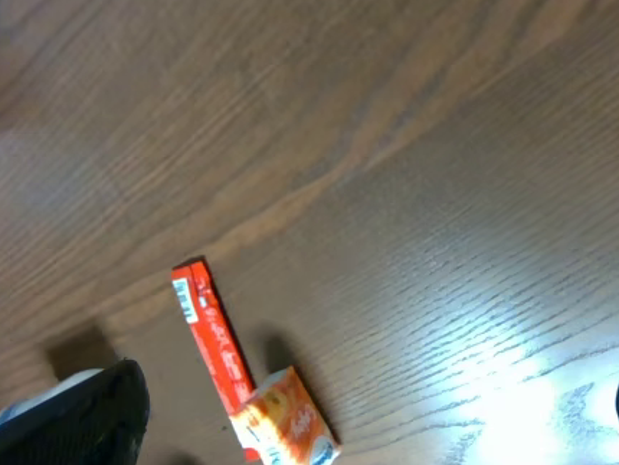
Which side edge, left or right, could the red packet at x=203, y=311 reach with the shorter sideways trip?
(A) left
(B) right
(A)
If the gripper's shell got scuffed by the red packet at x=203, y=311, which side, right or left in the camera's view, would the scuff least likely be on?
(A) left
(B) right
(B)
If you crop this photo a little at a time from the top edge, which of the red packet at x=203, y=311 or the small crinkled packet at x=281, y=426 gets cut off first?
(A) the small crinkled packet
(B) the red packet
(B)
